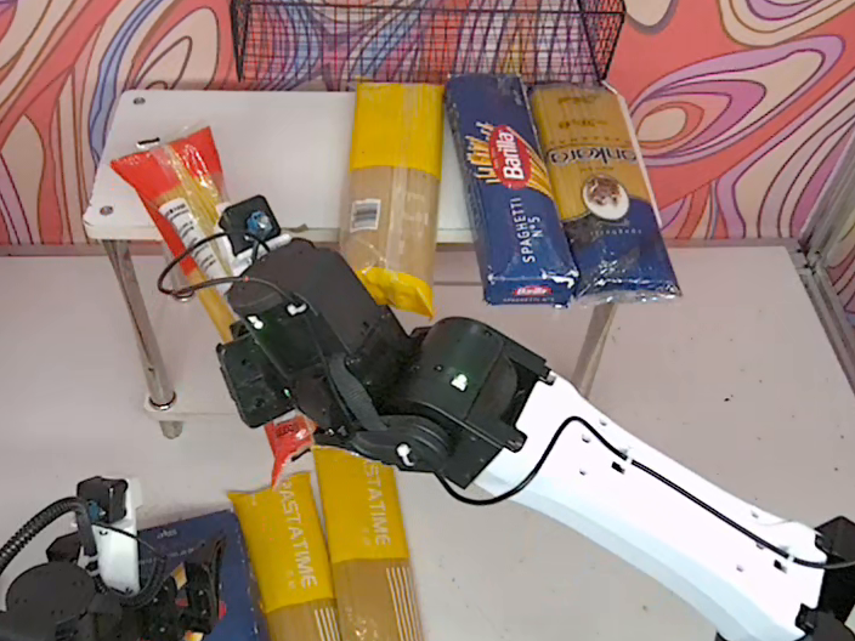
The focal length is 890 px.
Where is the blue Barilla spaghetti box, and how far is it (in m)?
(527, 257), 0.691 m
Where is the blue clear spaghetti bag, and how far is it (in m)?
(619, 253), 0.706 m
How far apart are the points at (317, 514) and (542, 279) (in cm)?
40.7
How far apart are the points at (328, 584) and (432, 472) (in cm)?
46.8
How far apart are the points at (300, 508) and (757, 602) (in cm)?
56.5
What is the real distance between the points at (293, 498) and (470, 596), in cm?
21.2
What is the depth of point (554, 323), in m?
1.107
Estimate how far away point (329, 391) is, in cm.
50.7
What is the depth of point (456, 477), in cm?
49.6
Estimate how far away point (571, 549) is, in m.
0.495
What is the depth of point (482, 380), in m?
0.477
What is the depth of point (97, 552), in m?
0.666
